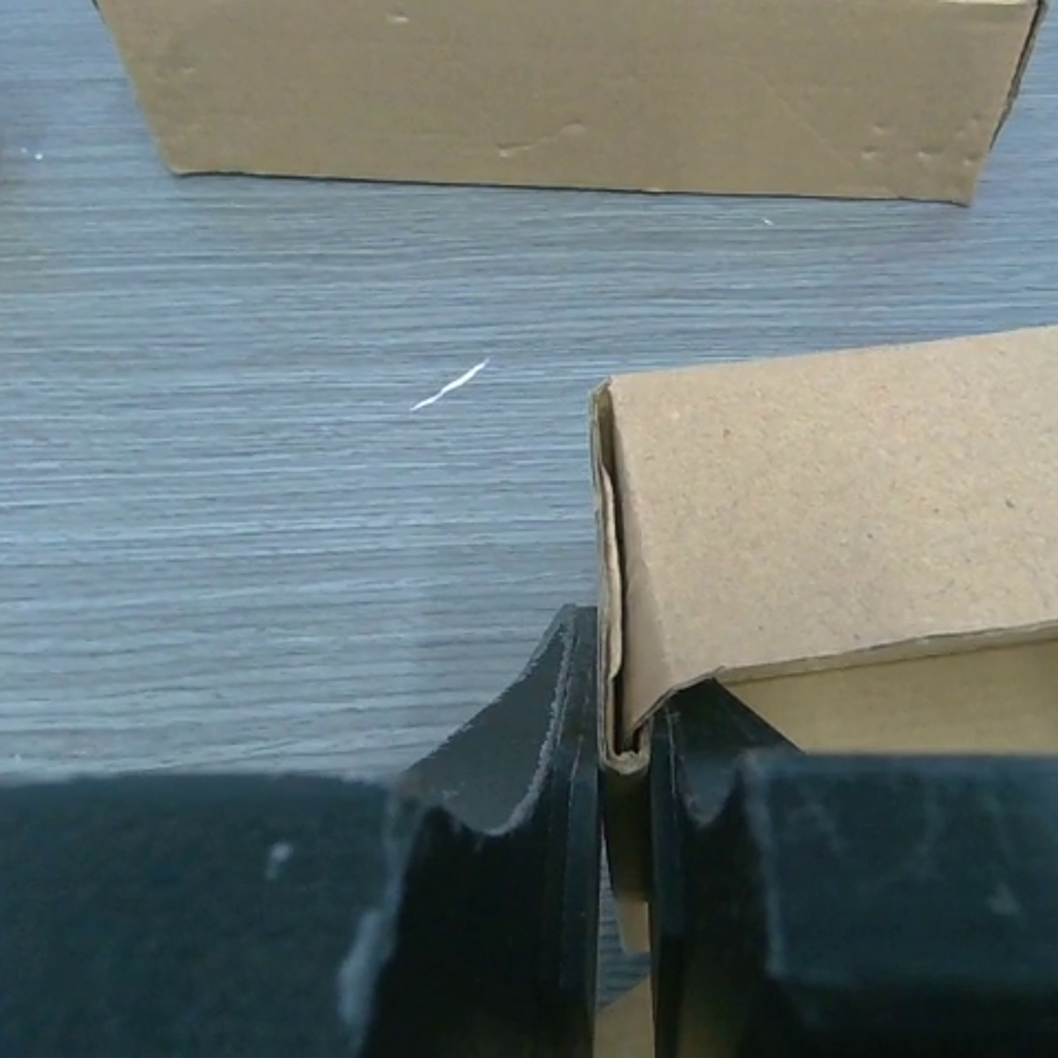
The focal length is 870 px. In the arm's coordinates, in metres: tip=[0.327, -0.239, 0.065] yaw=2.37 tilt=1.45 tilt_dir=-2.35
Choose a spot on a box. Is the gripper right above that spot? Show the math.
Box: at (732, 98)
Where the gripper would land: (624, 639)
Gap right in the image: about 0.031 m
Gap up in the image: about 0.174 m
Image right, in the arm's axes = (cos(yaw), sin(yaw)) = (cos(2.37), sin(2.37)) = (-0.717, 0.697)
Image up, in the arm's axes = (-sin(yaw), cos(yaw)) = (-0.697, -0.717)
Move = gap right * image right + gap up * image up = 0.031 * (-0.717, 0.697) + 0.174 * (-0.697, -0.717) = (-0.144, -0.103) m
Target = tip + move = (0.327, -0.239) + (-0.144, -0.103) = (0.183, -0.342) m
Distance to move = sqrt((-0.144)^2 + (-0.103)^2) = 0.177 m
Lined up (within 0.02 m)? 0.177 >= 0.02, so no
